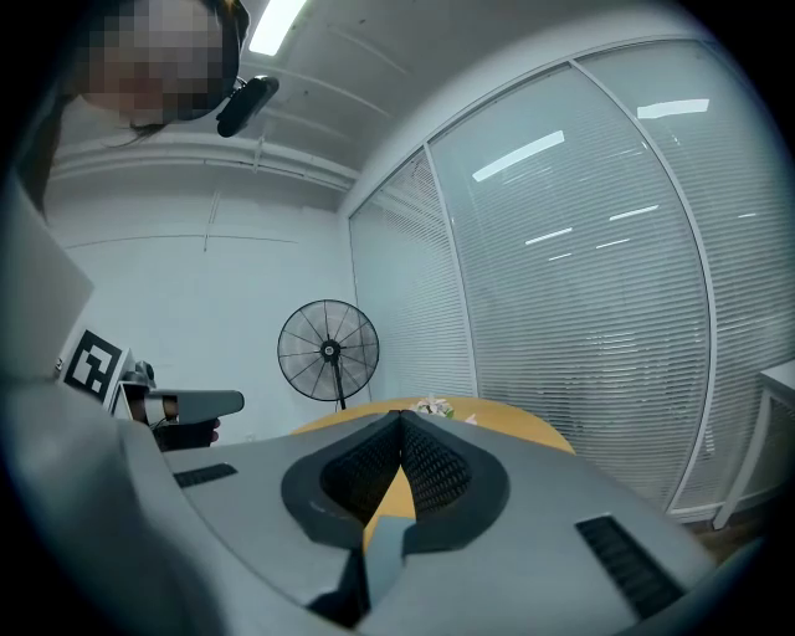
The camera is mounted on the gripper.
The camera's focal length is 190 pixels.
* **the fan depth (m):** 1.4
* **the fan breadth (m):** 0.8
